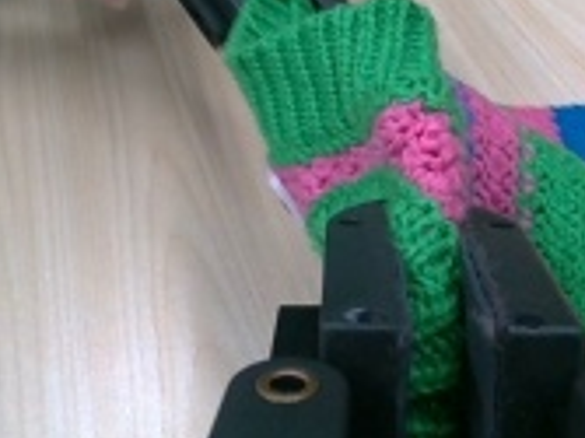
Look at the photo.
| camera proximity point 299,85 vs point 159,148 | point 299,85 |
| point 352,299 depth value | 8.0 centimeters |
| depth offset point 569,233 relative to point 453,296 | 4.1 centimeters |
